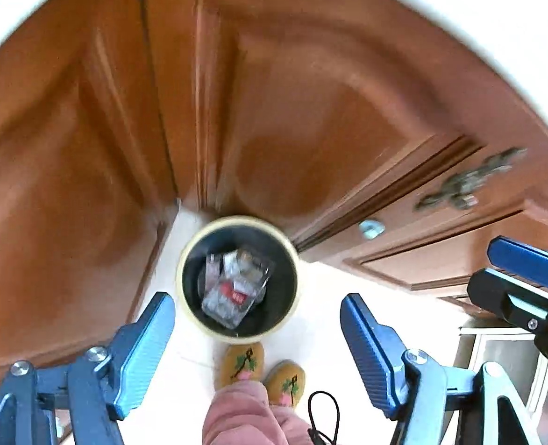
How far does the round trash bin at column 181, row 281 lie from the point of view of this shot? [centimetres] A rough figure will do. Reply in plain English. About 53 cm.
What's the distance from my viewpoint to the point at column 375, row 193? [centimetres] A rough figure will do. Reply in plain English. Depth: 36 cm.
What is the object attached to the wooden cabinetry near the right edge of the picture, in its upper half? It is an ornate metal handle.
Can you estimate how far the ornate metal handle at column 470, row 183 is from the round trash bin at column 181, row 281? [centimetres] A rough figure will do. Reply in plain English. Somewhere around 50 cm.
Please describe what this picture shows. The picture looks down past blue and black gripper jaws at a round bin holding clear plastic packaging on a white floor, surrounded by reddish-brown wooden cabinets, with a person's feet in yellowish patterned footwear just below the bin.
